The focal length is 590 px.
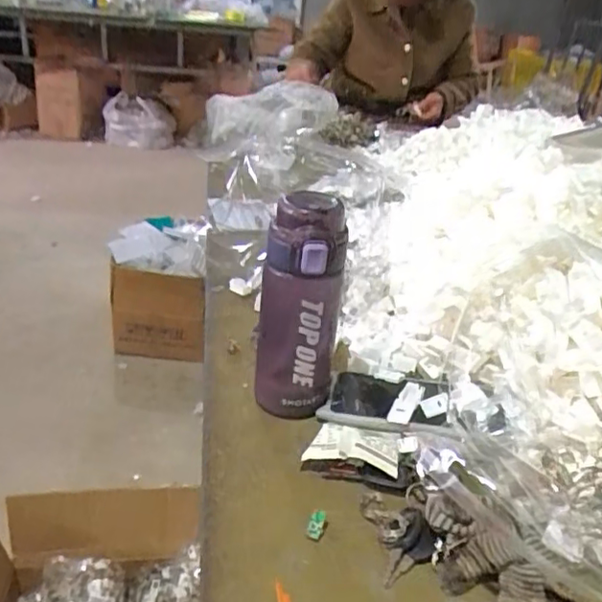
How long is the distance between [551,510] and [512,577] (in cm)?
6.2

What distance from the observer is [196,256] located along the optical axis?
5.530 feet

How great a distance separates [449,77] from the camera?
1863mm

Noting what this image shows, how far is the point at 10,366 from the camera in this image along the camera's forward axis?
1704 millimetres

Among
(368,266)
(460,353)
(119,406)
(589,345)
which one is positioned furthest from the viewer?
(119,406)

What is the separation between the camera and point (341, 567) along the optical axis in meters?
0.428

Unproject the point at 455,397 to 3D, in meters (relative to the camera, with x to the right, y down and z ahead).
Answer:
(0.145, 0.090, 0.557)

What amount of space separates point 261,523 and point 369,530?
0.270ft

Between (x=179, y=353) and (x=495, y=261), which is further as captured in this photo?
(x=179, y=353)

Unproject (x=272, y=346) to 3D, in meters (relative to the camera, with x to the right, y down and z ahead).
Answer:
(-0.026, 0.041, 0.540)

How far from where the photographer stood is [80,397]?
161.8 centimetres

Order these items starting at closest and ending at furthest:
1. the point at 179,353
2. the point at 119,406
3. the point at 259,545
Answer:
the point at 259,545
the point at 119,406
the point at 179,353

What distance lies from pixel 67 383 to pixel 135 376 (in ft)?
0.639

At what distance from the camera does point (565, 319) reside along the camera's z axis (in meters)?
0.552

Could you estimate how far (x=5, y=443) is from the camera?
150.6cm

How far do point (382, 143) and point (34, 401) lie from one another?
113.0 centimetres

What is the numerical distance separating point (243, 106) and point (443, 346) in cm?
90.5

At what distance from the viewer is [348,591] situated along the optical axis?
1.348 ft

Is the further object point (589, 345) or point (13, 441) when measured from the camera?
point (13, 441)

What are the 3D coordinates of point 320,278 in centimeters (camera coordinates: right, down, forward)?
(1.6, -1.9, 49.5)

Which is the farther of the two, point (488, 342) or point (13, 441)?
point (13, 441)

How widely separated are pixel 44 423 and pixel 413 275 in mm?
1195

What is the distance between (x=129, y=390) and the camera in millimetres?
1656
